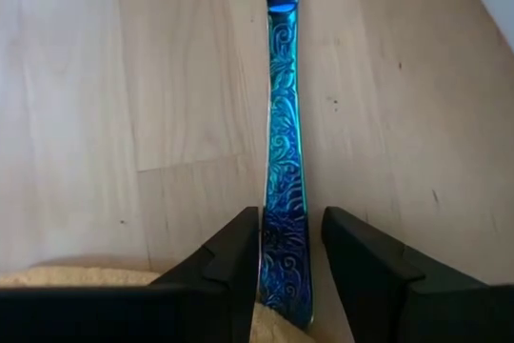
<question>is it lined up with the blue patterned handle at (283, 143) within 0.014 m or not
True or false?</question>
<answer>false</answer>
